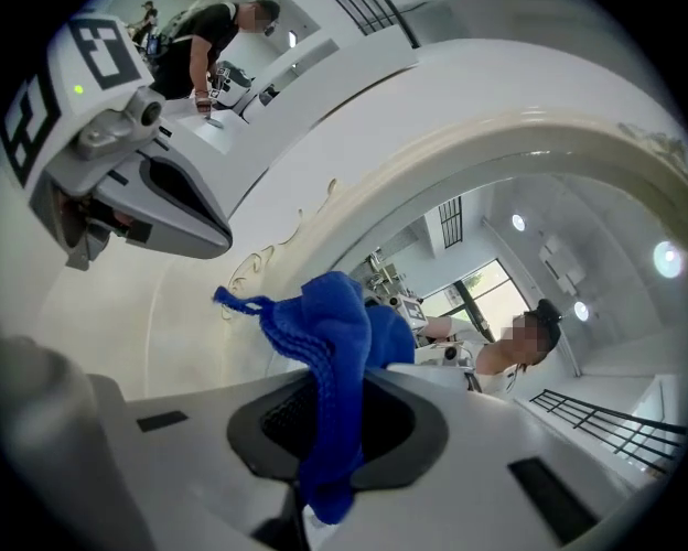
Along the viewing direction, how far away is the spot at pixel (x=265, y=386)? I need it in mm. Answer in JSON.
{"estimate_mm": 67}
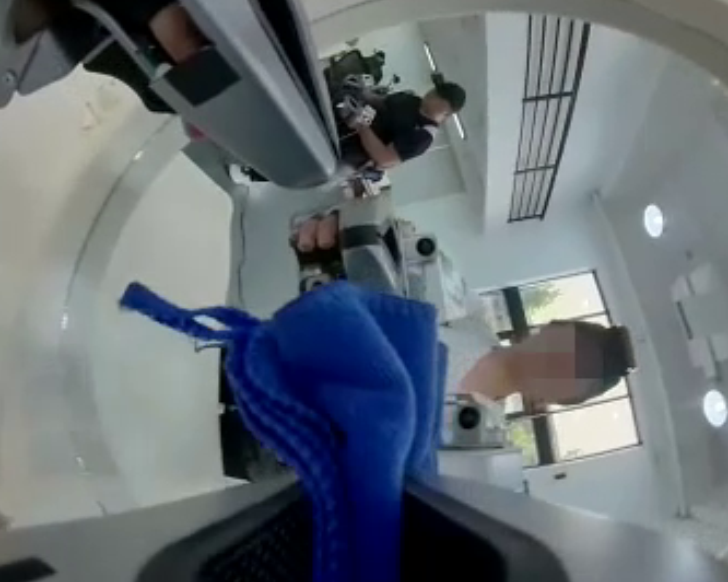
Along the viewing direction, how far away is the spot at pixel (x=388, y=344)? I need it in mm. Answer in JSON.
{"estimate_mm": 94}
